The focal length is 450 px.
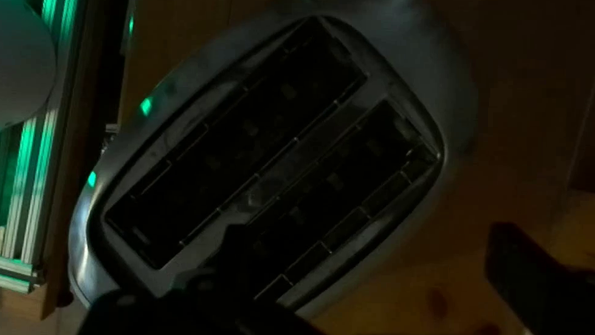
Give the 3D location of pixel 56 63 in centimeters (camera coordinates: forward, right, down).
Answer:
(47.0, -25.5, -11.0)

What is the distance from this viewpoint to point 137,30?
1.224ft

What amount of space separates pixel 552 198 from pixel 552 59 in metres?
0.113

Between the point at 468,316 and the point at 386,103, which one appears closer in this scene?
the point at 386,103

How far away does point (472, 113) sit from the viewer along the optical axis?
0.681ft

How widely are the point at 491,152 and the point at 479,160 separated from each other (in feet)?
0.037

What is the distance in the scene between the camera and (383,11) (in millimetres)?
196

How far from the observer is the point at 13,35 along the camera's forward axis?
411mm

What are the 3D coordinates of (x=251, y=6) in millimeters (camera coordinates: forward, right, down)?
(369, -38, -131)

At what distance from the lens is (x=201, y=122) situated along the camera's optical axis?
0.686 ft

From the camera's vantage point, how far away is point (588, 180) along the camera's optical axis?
0.375 meters

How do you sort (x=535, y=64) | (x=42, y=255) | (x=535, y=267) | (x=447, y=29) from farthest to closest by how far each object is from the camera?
(x=42, y=255), (x=535, y=64), (x=447, y=29), (x=535, y=267)

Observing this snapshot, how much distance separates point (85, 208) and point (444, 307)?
0.313 m

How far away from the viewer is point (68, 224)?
52.1cm

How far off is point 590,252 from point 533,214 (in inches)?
2.36

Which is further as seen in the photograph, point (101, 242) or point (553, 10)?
point (553, 10)

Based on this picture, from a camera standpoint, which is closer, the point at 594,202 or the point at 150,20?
the point at 594,202

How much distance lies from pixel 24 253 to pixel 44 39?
0.233 meters

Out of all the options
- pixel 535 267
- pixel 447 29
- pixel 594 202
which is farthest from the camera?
pixel 594 202

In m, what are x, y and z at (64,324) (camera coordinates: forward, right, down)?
(1.200, -0.644, 0.435)

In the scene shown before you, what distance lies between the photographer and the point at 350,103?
0.678 feet

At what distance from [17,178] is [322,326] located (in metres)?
0.367

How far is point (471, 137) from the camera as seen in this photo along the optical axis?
0.685 feet
